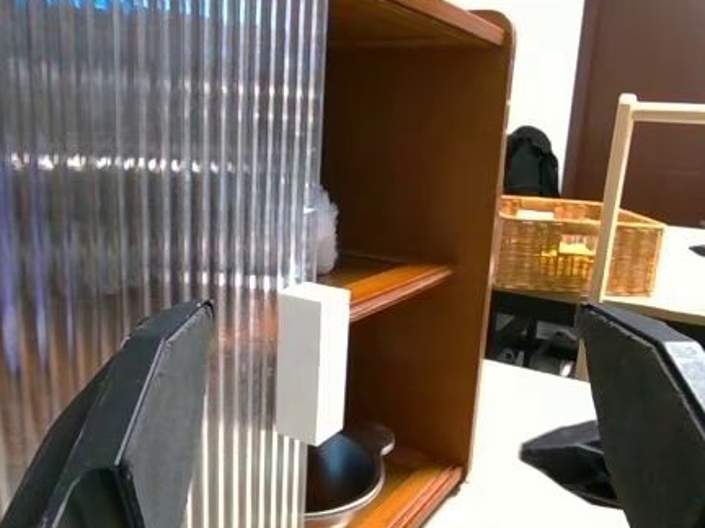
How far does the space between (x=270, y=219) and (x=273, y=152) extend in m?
0.029

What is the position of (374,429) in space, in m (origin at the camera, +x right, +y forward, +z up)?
(0.014, 0.423, -0.110)

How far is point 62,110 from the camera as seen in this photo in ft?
0.619

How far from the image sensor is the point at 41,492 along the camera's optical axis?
2.58 inches

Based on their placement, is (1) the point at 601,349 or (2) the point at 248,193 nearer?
(1) the point at 601,349

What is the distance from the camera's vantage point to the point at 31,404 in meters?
0.189

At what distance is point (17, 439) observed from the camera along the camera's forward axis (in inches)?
7.33

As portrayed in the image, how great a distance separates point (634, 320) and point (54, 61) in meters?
0.170

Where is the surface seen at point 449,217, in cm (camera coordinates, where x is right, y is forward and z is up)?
(7.1, 47.8, 3.5)

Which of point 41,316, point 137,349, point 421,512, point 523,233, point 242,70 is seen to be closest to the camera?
point 137,349

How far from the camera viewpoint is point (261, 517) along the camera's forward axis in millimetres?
295

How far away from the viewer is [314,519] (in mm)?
342

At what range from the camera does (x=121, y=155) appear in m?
0.209

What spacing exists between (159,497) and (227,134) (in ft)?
0.637

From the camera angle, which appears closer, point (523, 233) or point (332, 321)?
point (332, 321)

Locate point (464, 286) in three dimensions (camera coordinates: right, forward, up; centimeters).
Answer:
(8.2, 47.7, -1.6)

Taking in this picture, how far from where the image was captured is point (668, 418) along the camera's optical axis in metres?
0.081

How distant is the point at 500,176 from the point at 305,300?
0.229 m

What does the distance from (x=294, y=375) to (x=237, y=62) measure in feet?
0.444

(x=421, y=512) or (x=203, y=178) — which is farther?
(x=421, y=512)

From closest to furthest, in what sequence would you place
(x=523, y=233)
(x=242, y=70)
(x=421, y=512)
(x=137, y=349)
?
(x=137, y=349)
(x=242, y=70)
(x=421, y=512)
(x=523, y=233)

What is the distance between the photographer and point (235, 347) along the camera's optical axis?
0.875 feet

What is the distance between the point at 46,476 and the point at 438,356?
0.443 meters
